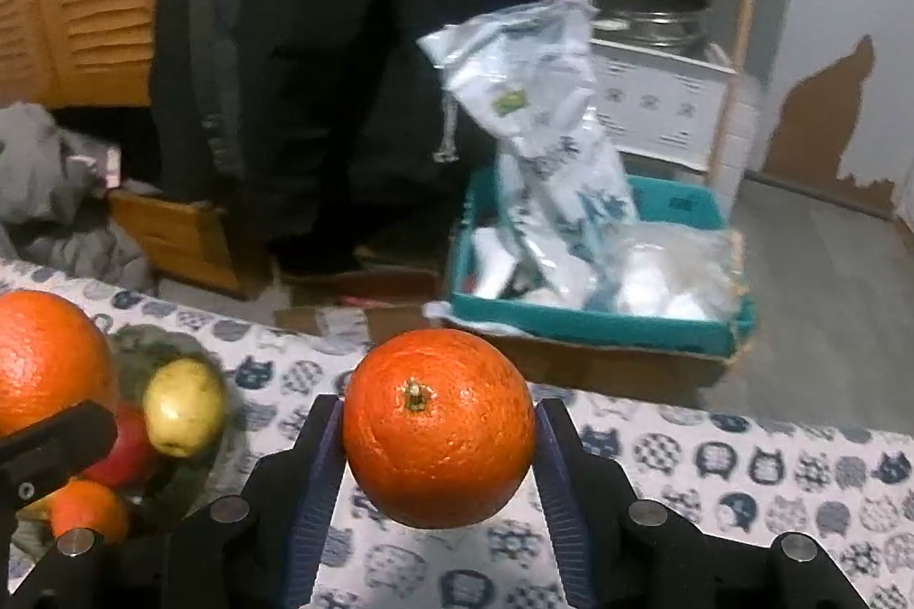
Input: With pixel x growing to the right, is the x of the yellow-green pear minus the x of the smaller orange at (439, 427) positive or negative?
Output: Negative.
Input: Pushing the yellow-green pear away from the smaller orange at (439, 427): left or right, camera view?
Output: Left.
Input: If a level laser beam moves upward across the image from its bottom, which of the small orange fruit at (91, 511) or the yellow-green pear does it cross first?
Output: The small orange fruit.
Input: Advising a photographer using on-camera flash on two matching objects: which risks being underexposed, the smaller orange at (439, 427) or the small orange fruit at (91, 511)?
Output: The small orange fruit.
